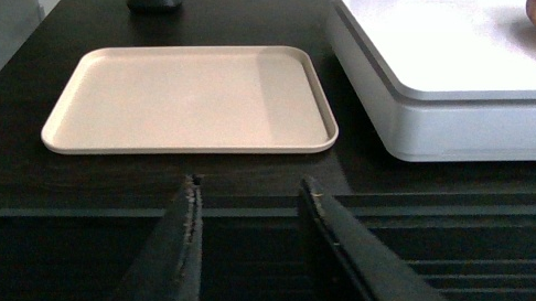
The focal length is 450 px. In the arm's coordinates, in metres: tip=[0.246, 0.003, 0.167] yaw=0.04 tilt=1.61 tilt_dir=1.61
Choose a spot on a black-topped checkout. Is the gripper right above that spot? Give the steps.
Black-topped checkout: at (29, 230)
Going straight down, the gripper lands: below the image
Error right in the image ≈ -0.173 m
Error up in the image ≈ 0.218 m
Image right, in the arm's axes = (cos(yaw), sin(yaw)) = (cos(0.04), sin(0.04)) = (0.999, 0.040)
Image up, in the arm's axes = (-sin(yaw), cos(yaw)) = (-0.040, 0.999)
Move = error right · image right + error up · image up = -0.173 · (0.999, 0.040) + 0.218 · (-0.040, 0.999) = (-0.182, 0.211) m
Goal = tip + move = (0.246, 0.003) + (-0.182, 0.211) = (0.064, 0.214) m
Distance to move = √((-0.182)² + 0.211²) = 0.279 m
Lined up (within 0.02 m)? 0.279 ≥ 0.02, so no
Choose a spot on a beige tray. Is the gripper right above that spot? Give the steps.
Beige tray: at (205, 98)
Going straight down, the gripper lands: below the image
Error right in the image ≈ -0.010 m
Error up in the image ≈ 0.376 m
Image right, in the arm's axes = (cos(yaw), sin(yaw)) = (cos(0.04), sin(0.04)) = (0.999, 0.040)
Image up, in the arm's axes = (-sin(yaw), cos(yaw)) = (-0.040, 0.999)
Move = error right · image right + error up · image up = -0.010 · (0.999, 0.040) + 0.376 · (-0.040, 0.999) = (-0.025, 0.375) m
Goal = tip + move = (0.246, 0.003) + (-0.025, 0.375) = (0.221, 0.378) m
Distance to move = √((-0.025)² + 0.375²) = 0.376 m
Lined up (within 0.02 m)? 0.376 ≥ 0.02, so no
